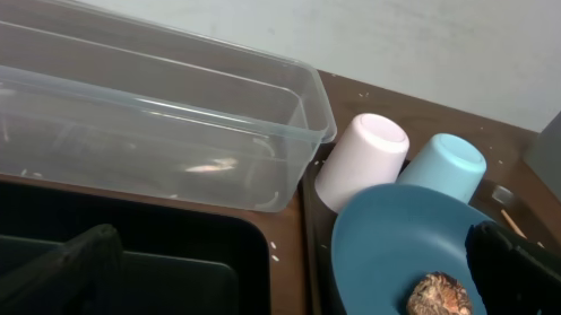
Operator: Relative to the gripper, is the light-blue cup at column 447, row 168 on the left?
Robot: No
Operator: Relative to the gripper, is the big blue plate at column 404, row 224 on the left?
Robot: No
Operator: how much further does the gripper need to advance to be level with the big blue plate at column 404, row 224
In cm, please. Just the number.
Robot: 19.1
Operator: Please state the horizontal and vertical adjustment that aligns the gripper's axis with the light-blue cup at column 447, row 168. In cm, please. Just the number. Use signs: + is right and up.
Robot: (14.2, -12.6)
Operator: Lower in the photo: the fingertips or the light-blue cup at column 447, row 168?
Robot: The fingertips
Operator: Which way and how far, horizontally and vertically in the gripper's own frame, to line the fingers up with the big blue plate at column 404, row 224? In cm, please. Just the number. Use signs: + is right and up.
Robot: (10.2, -17.2)
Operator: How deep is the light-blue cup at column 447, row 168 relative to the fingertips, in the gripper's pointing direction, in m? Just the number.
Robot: 0.214
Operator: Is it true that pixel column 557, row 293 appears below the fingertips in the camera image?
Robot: Yes
